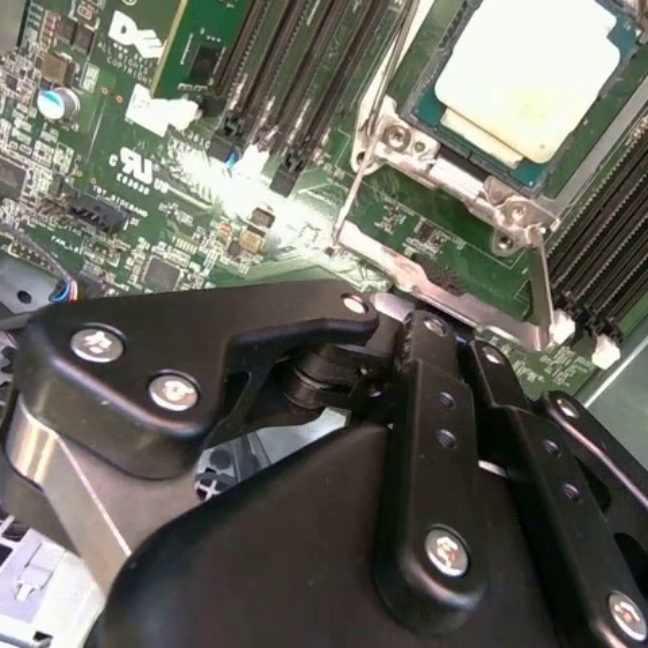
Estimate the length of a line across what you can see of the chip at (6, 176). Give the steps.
Physical span ~ 1.2 cm
Edges: (0, 194), (11, 162)
Span in pixels = sqrt((11 - 0)**2 + (194 - 162)**2) = 34 px
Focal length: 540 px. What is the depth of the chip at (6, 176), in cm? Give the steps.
Distance = focal length * physical span / span in pixels = 540 * 1.2 / 34 = 19.1 cm
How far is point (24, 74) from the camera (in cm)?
16.4
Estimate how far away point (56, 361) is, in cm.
6.4
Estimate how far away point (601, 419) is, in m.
0.20
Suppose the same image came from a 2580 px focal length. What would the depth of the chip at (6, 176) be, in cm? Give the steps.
Distance = focal length * physical span / span in pixels = 2580 * 1.2 / 34 = 91.1 cm
